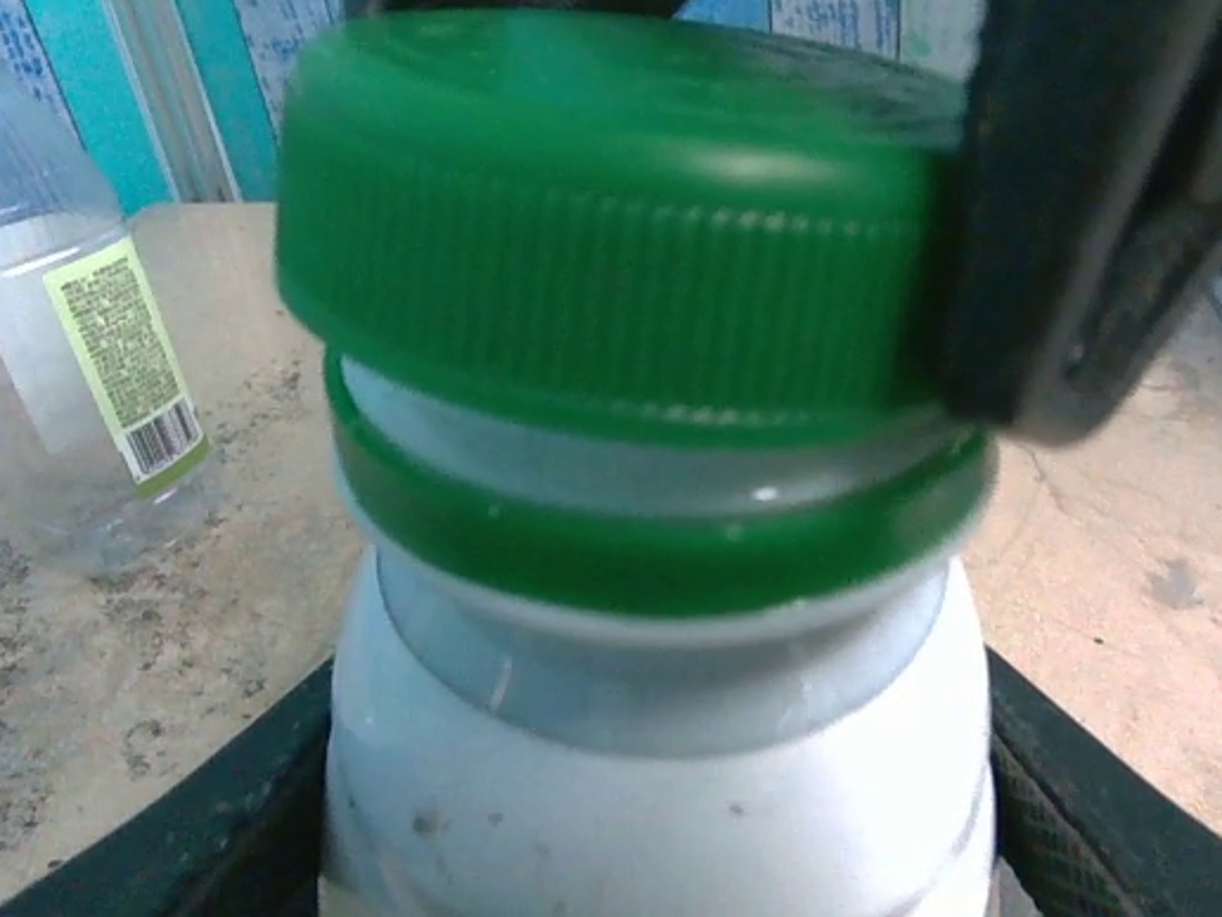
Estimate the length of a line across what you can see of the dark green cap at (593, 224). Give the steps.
Actual size ≈ 3.4 cm
Endpoints: (279, 193), (939, 259)
Size in pixels = √((939 − 279)² + (259 − 193)²) = 663 px
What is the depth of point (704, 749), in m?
0.058
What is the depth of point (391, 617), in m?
0.067
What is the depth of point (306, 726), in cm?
7.6
